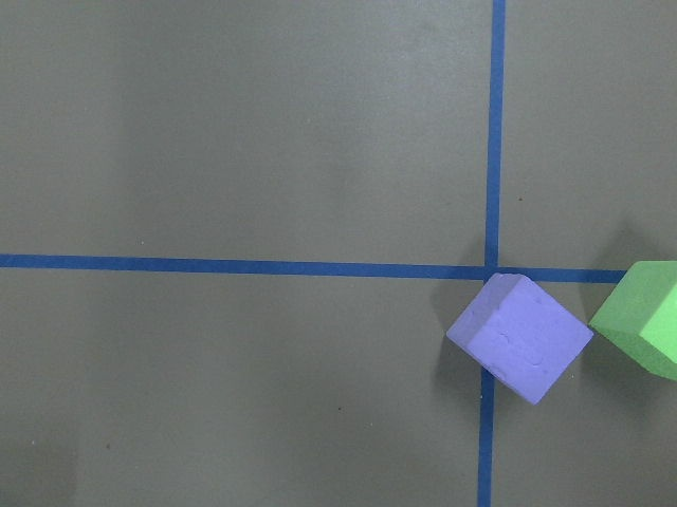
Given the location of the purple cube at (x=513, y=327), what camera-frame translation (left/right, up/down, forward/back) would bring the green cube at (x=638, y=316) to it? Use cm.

Left 8.7 cm, down 0.6 cm and back 1.3 cm

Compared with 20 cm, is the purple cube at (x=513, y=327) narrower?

Yes

